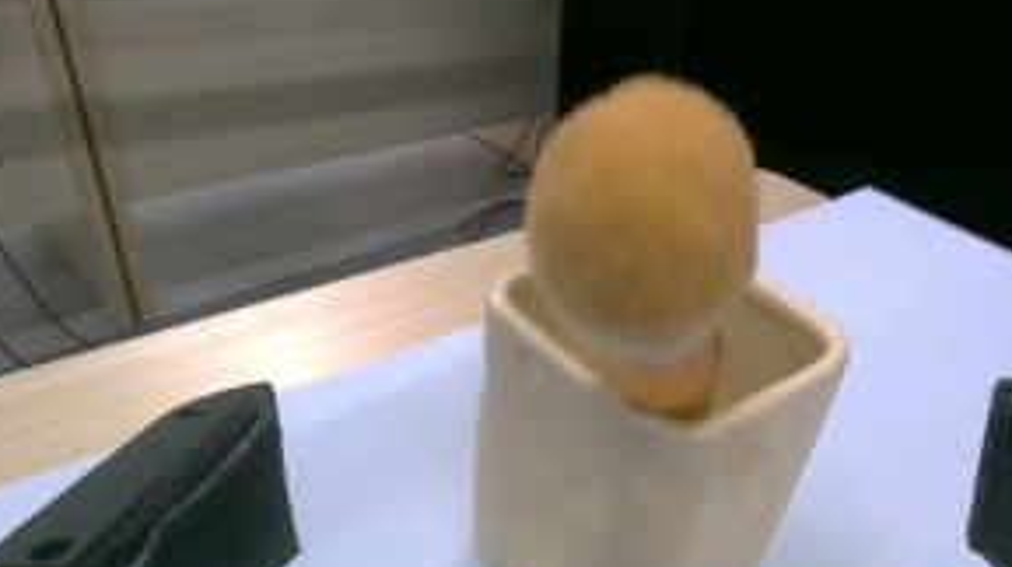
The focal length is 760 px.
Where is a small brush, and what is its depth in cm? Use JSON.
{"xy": [639, 204], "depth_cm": 11.7}
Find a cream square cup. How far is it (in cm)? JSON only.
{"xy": [628, 502], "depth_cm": 18.6}
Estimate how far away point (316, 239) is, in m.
1.674
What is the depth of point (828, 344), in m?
0.206
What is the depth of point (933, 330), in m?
0.429
